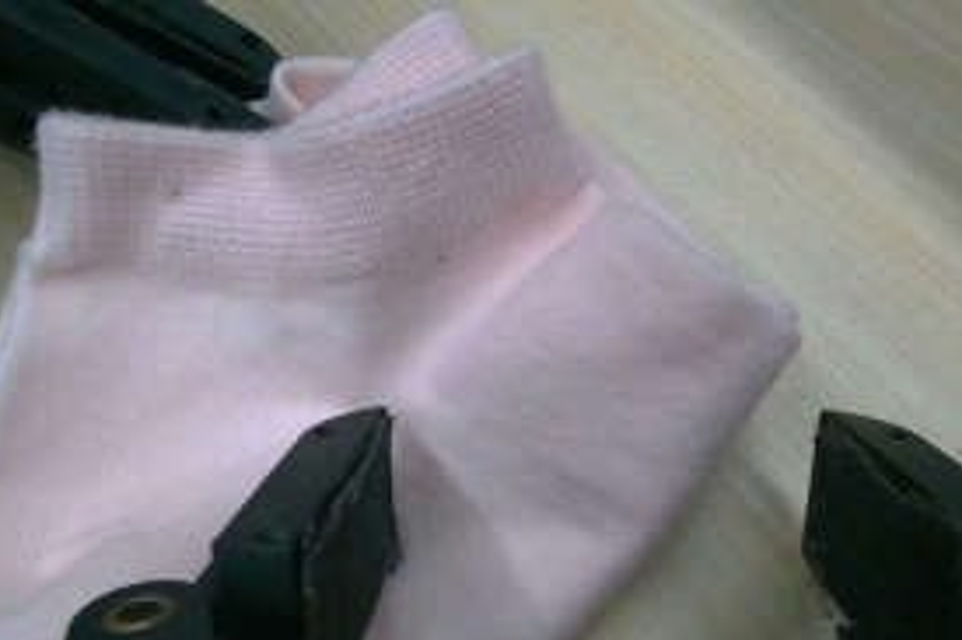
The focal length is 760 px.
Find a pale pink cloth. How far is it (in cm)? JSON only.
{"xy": [397, 253], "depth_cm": 9.9}
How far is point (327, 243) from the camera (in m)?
0.097
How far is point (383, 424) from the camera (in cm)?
8.6
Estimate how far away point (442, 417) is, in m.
0.095
